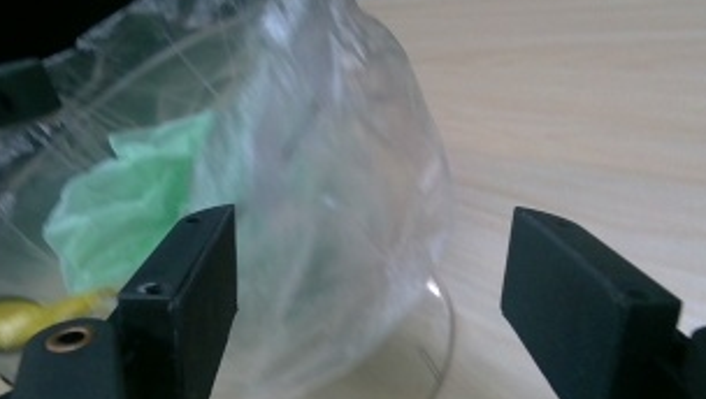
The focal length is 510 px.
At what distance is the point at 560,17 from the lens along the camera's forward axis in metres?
0.393

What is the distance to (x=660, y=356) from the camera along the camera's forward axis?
7.2cm

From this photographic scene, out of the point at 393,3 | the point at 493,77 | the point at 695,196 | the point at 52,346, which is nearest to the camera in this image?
the point at 52,346

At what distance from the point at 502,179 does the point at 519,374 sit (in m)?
0.121

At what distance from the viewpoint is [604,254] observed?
0.084 m

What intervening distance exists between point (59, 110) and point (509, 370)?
0.773 ft

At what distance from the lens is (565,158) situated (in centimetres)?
29.9

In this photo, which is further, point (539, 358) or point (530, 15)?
point (530, 15)

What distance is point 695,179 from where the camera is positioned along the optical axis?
0.256 metres

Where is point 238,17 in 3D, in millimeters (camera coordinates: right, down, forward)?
(-53, -84, 229)

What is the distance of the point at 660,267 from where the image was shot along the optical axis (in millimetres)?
234

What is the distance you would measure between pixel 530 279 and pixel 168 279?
6.4 cm

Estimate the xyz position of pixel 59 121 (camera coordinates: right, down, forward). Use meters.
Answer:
(-0.140, -0.037, 0.231)

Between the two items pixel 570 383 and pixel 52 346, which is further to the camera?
pixel 570 383

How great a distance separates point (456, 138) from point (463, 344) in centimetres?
15.3

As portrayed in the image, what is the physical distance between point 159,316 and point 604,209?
252 mm

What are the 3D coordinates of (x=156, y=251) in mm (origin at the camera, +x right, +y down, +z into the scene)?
(-33, 9, 82)

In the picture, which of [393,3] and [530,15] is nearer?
[530,15]

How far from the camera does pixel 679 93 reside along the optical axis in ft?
0.970

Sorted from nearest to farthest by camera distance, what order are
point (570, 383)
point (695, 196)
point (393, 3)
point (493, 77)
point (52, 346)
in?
point (52, 346) → point (570, 383) → point (695, 196) → point (493, 77) → point (393, 3)

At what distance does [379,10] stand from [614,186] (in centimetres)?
34.7

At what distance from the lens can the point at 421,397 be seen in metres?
0.239

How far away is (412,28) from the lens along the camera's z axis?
0.481 m
